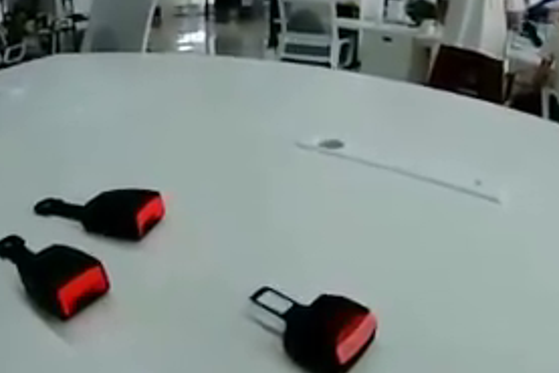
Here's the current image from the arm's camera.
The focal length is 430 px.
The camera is 215 millimeters above the table.
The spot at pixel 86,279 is 25 millimeters above the table.
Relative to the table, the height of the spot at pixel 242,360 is 0 millimeters.
